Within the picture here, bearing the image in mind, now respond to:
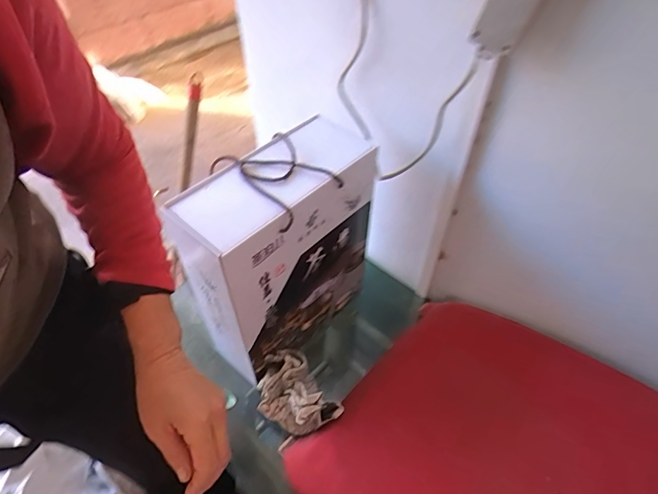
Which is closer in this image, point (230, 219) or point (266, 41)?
point (230, 219)

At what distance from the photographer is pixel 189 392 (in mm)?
402

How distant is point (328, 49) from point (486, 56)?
328mm

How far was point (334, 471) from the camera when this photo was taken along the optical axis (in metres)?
0.61

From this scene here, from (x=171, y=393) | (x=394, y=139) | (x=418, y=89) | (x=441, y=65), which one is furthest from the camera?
(x=394, y=139)

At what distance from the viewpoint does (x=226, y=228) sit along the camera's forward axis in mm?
528

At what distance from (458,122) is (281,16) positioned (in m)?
0.40

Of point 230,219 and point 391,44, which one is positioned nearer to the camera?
point 230,219

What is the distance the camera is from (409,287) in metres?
0.93

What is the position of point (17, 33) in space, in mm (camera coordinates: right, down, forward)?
(-147, -101, 201)

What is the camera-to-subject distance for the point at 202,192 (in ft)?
1.90

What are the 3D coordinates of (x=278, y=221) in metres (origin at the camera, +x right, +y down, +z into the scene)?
(-0.064, -0.033, 0.543)

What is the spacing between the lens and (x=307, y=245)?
634 mm

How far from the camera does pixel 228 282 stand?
1.760ft

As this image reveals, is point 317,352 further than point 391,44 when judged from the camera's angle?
Yes

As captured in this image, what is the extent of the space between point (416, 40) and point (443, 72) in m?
0.06

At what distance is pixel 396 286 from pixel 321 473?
1.471 feet

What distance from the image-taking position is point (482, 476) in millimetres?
573

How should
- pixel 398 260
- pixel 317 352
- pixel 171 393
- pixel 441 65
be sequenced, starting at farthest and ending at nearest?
pixel 317 352 > pixel 398 260 > pixel 441 65 > pixel 171 393

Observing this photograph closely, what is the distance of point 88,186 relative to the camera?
38.6 cm

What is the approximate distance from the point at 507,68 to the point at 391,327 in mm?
618

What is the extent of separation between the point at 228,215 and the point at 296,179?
10.6 cm

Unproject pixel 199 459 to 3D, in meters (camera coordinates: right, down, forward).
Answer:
(-0.118, 0.193, 0.386)
